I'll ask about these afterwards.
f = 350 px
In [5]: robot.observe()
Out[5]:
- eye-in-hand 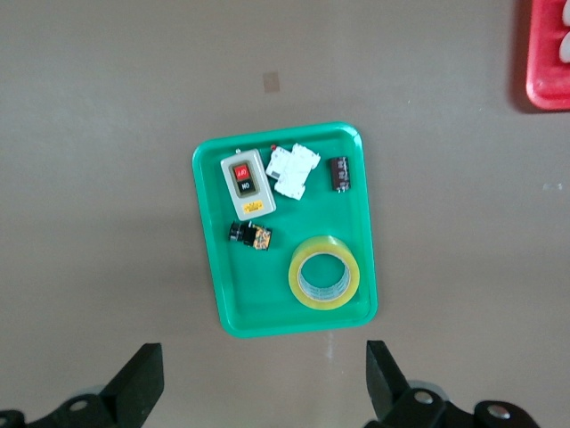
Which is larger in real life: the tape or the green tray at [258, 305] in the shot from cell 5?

the green tray

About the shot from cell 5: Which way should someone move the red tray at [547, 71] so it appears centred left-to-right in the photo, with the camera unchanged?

left

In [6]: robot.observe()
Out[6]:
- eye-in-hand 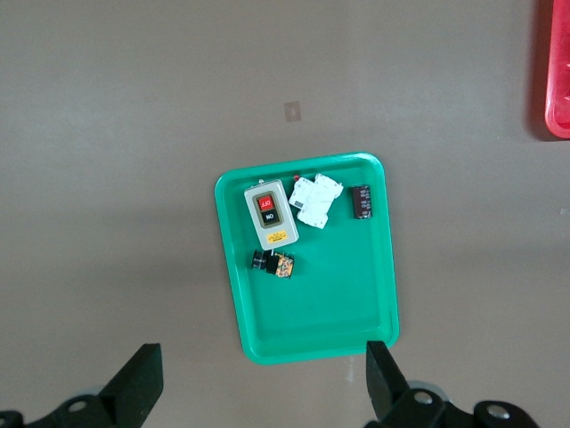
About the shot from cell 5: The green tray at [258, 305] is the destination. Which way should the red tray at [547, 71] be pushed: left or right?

left

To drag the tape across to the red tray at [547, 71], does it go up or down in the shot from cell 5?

up

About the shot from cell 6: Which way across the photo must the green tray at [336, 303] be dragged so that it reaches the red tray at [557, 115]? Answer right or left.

right

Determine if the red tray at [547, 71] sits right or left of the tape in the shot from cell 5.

right

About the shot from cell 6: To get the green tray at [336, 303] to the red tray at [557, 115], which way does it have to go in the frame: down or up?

up

